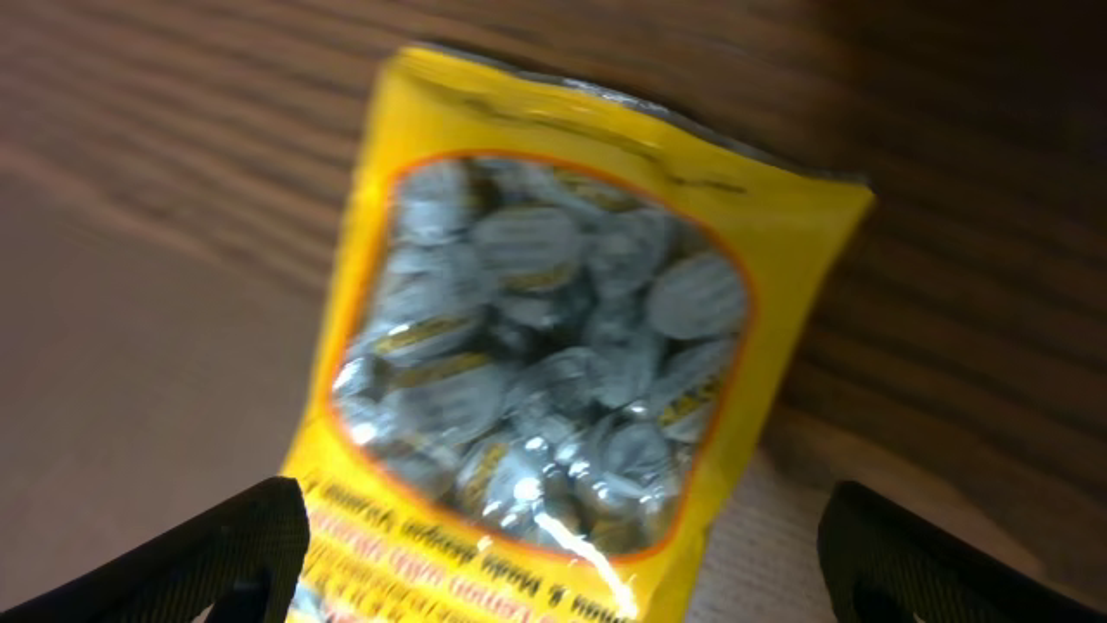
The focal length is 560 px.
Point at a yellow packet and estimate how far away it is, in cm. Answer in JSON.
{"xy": [585, 251], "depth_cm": 11.6}
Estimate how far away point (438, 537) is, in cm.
12.4
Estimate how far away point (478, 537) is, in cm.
12.2
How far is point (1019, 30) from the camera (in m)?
0.119
